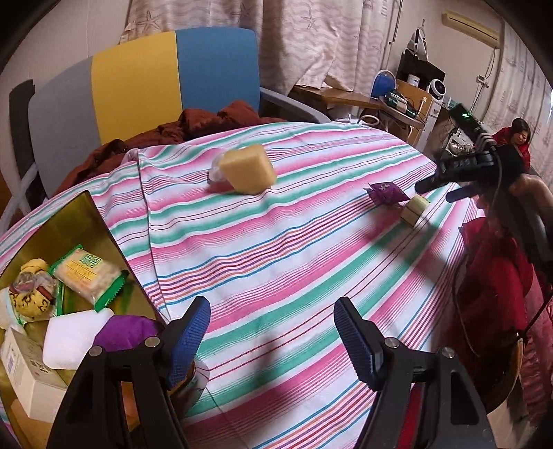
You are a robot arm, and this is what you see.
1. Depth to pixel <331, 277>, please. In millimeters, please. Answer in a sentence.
The depth is 217 mm.
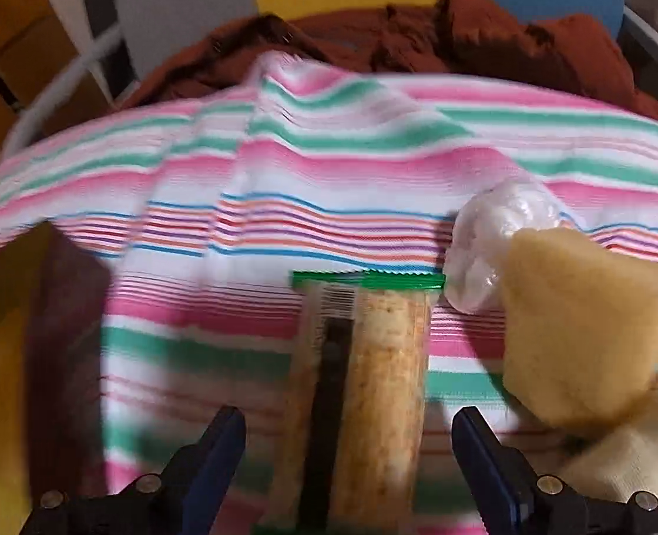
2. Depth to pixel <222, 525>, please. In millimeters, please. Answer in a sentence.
The depth is 111 mm.
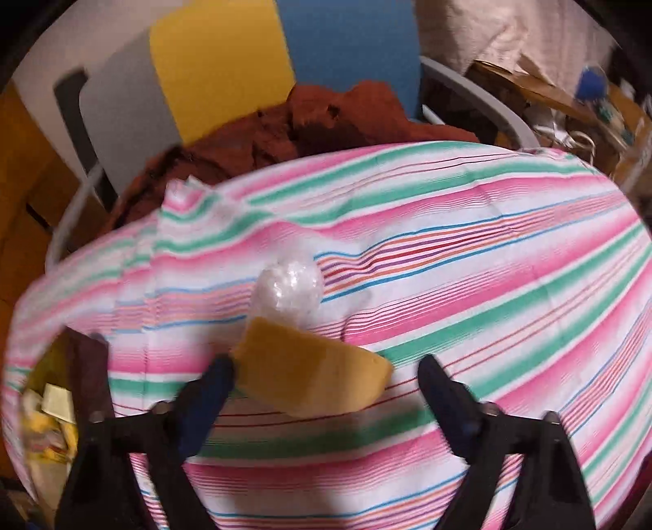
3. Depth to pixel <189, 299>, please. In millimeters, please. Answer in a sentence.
The depth is 186 mm.
